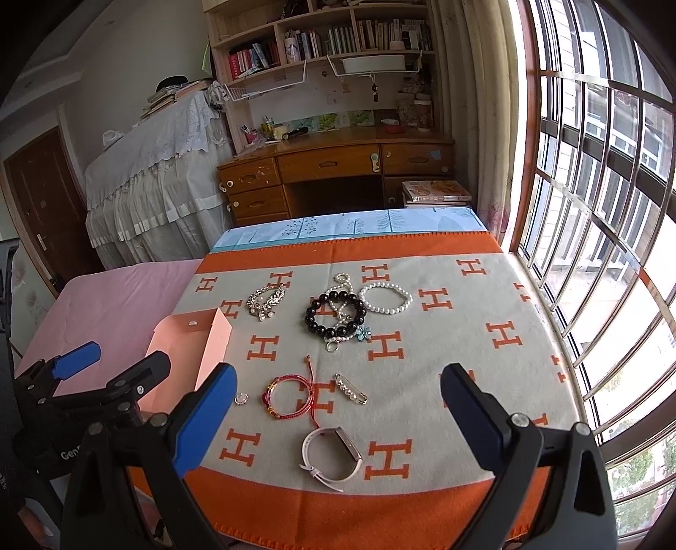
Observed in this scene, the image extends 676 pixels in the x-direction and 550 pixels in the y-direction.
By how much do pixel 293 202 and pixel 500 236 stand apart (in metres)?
1.02

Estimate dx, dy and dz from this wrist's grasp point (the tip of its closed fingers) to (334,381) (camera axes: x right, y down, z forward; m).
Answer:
(-0.007, 0.074, 0.176)

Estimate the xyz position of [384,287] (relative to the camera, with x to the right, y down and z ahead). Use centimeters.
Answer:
(7.3, -0.7, 41.1)

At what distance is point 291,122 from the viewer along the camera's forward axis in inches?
54.91

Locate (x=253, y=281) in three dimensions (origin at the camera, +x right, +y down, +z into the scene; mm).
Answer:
(-163, -19, 476)

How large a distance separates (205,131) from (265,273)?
1201 mm

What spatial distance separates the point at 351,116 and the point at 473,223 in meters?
1.27

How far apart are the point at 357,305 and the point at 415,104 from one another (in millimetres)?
1203

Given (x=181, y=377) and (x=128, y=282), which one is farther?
(x=128, y=282)

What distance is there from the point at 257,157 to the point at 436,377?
122.5cm

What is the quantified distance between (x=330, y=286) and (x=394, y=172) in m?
0.88

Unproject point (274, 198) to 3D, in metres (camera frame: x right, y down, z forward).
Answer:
(-0.334, -0.484, 1.253)

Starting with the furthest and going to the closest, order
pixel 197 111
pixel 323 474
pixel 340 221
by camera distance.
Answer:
pixel 197 111
pixel 340 221
pixel 323 474

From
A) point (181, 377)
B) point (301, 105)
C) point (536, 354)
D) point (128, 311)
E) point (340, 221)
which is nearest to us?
point (536, 354)

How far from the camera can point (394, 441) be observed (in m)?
0.24

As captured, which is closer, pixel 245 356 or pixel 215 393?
pixel 215 393

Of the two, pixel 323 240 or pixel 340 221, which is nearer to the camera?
pixel 323 240

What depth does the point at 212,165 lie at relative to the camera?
1.21m

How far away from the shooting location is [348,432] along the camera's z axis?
25.6 cm

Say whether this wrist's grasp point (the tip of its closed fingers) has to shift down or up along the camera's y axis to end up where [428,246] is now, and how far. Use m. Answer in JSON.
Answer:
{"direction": "up", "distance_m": 0.122}

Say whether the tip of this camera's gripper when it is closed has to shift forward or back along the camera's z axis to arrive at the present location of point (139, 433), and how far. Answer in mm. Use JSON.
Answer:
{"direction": "back", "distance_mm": 74}

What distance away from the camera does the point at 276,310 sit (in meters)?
0.41

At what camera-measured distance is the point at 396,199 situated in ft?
3.83

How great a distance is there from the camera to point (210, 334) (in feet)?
1.08

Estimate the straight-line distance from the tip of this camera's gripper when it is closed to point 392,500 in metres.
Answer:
0.19

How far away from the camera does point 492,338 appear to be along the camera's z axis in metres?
0.31

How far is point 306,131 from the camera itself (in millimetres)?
1398
